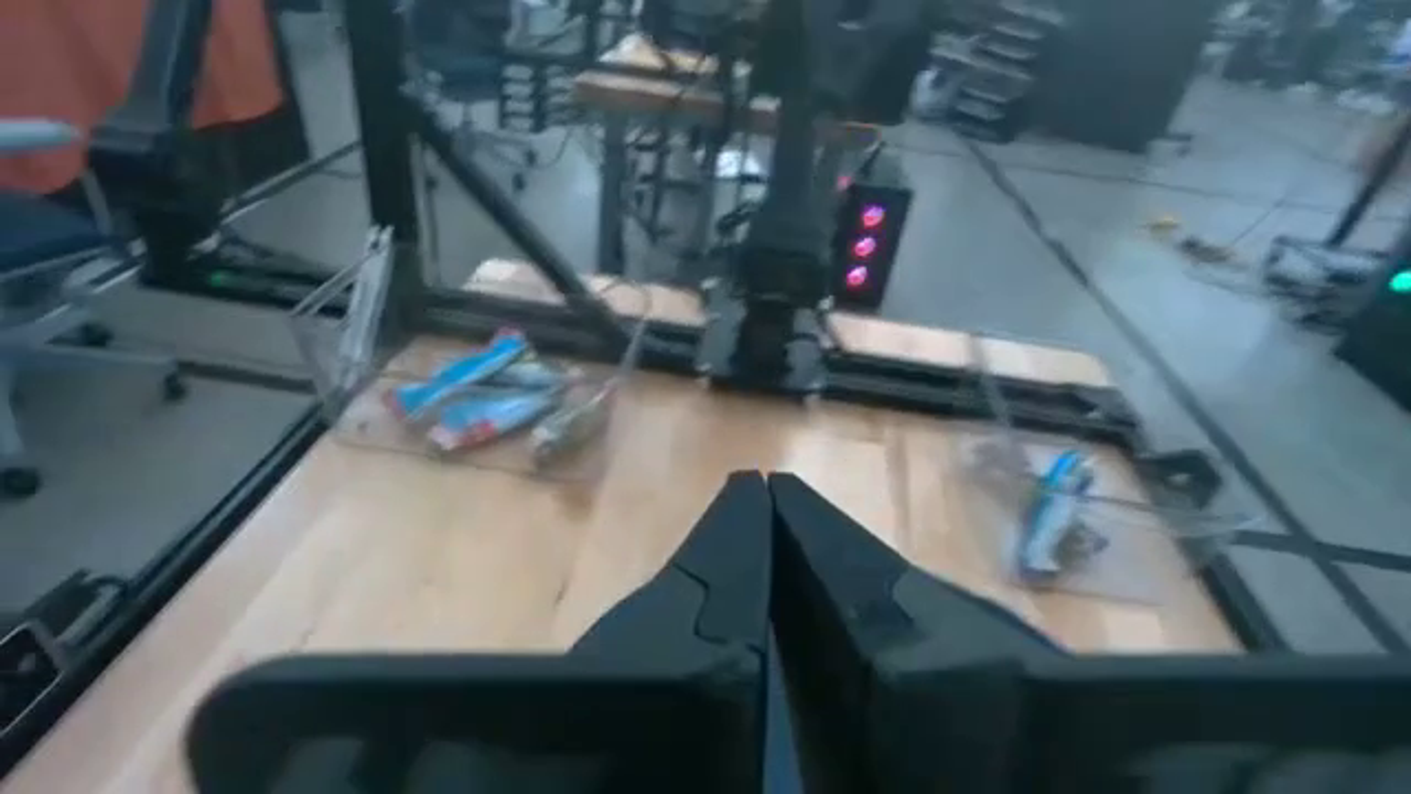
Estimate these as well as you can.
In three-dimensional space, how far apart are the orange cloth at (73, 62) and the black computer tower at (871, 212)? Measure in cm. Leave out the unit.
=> 255.1
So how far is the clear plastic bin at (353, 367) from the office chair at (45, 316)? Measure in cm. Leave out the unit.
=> 174.2
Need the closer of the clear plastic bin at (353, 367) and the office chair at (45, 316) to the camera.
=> clear plastic bin
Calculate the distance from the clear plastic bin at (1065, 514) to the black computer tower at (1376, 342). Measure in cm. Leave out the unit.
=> 340.5
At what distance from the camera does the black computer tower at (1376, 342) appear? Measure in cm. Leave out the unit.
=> 285.9
